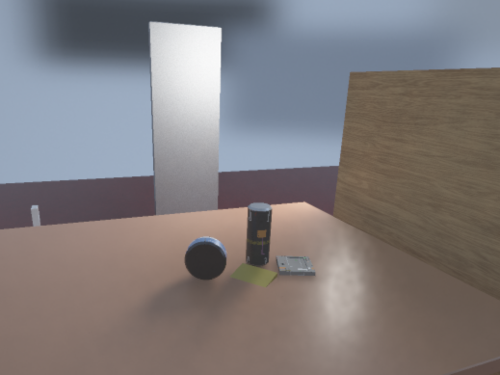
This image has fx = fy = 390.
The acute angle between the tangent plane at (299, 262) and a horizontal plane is 2 degrees.
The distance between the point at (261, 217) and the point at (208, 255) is 6in.
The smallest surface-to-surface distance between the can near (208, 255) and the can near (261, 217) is 3in.
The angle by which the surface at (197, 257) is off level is 90 degrees.
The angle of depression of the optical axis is 14 degrees.
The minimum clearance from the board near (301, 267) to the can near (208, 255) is 5in.
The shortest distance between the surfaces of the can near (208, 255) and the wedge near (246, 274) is 1in.
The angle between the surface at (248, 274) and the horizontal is 10 degrees.
